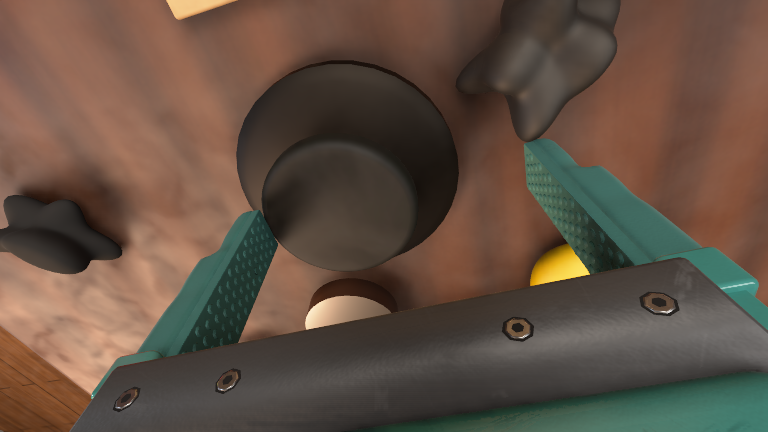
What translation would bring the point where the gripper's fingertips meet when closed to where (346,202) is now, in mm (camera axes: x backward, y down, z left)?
(2, 2, 18)

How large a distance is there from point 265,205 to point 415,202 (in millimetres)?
63

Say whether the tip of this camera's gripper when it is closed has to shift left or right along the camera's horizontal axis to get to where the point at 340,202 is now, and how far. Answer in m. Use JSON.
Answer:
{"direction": "left", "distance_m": 0.021}

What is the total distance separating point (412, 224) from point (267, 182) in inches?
2.47

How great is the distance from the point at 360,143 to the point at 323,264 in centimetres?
6.3

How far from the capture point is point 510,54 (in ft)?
0.420

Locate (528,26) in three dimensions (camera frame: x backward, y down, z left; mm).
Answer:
(-125, -65, -50)

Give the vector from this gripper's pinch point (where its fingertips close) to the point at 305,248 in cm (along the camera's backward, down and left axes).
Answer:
(-1.3, 2.2, 3.9)

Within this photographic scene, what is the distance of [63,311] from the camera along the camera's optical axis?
0.256 meters

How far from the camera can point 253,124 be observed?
163 millimetres

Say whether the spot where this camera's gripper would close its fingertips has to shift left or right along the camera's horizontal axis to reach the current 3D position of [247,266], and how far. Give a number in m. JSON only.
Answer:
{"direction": "left", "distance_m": 0.053}

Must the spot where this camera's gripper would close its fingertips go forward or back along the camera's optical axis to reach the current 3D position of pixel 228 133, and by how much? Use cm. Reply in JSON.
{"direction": "forward", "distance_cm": 2.5}

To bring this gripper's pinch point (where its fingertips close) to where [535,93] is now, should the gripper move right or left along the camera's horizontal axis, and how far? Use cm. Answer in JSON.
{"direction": "right", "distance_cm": 5.2}

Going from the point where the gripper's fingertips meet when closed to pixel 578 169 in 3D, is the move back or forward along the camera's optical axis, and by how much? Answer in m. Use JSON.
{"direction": "back", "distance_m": 0.040}

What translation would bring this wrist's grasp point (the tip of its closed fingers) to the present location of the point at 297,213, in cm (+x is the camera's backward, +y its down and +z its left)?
(-0.2, 0.7, 4.0)

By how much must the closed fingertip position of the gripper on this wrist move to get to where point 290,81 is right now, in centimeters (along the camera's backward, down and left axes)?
(-0.1, -4.9, 4.2)

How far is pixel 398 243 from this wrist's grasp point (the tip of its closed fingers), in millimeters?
22

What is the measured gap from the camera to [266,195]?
0.492ft

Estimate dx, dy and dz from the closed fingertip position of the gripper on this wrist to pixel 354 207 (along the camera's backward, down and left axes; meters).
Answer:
(0.001, 0.004, 0.015)

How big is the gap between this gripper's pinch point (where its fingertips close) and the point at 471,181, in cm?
5.7
